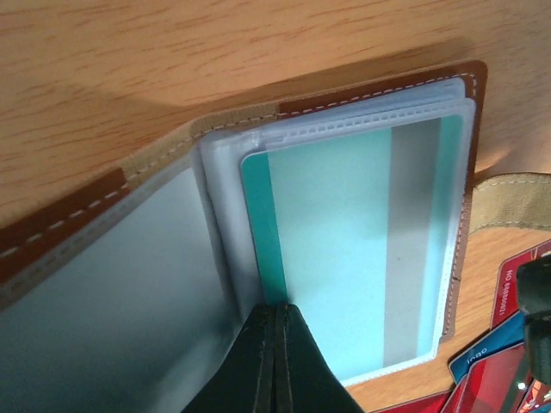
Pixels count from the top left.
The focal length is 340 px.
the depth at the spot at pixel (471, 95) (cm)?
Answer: 9.4
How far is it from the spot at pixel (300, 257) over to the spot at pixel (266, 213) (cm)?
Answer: 1.7
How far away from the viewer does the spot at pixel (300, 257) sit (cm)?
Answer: 8.8
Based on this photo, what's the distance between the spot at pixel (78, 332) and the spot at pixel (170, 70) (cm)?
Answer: 6.3
